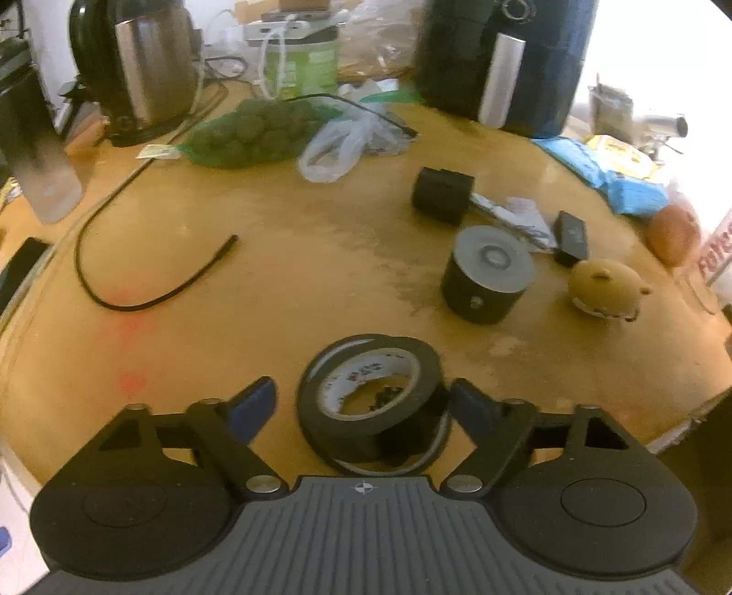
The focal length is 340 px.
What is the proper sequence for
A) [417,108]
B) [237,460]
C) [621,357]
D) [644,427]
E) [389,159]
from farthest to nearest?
1. [417,108]
2. [389,159]
3. [621,357]
4. [644,427]
5. [237,460]

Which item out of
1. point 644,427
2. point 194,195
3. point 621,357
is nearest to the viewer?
point 644,427

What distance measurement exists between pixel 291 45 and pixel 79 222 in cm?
31.7

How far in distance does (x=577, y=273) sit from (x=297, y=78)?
0.384 m

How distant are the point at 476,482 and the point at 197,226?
28.4 centimetres

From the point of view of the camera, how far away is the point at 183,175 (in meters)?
0.308

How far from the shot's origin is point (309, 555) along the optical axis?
0.139 ft

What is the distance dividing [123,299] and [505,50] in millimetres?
459

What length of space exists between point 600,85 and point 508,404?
1.891 feet

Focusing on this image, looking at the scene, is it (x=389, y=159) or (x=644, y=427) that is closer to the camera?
(x=644, y=427)

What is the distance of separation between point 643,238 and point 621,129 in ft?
0.719

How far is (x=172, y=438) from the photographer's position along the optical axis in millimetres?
80

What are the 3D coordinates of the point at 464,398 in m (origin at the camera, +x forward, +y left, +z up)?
(0.123, -0.039, -0.036)

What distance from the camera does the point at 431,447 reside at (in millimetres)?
166

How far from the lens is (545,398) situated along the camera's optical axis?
19.9 centimetres

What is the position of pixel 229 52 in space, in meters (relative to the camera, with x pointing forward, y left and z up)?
(0.471, 0.251, 0.474)

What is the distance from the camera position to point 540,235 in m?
0.262

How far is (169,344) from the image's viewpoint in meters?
0.202

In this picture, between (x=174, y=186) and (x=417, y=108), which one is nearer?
(x=174, y=186)

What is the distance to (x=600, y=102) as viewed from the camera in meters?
0.383

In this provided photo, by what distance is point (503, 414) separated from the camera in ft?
0.317

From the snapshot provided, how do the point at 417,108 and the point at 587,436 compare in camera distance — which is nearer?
the point at 587,436

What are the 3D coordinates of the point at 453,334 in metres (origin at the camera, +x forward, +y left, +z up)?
(0.223, -0.060, -0.019)
